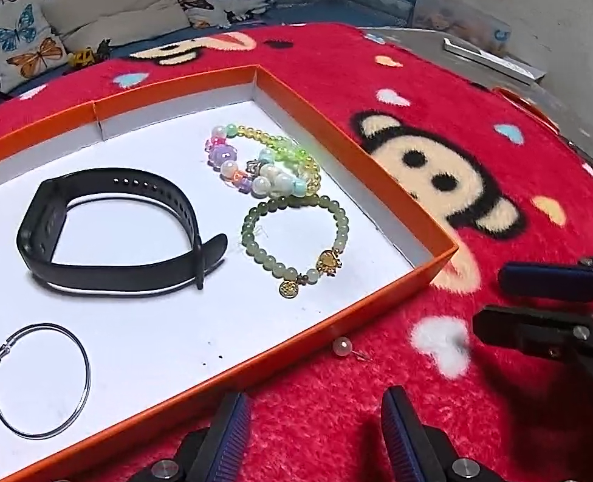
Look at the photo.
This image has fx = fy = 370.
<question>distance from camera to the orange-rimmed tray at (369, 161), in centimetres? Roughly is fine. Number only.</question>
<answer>19</answer>
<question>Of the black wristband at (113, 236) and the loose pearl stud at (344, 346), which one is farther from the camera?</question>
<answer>black wristband</answer>
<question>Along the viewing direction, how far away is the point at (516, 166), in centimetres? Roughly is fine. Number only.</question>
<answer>26</answer>
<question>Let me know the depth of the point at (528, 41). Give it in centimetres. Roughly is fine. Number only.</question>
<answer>137</answer>
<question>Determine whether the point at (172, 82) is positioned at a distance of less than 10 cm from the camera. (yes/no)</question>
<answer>No.</answer>
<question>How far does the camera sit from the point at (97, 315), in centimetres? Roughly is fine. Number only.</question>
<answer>14</answer>
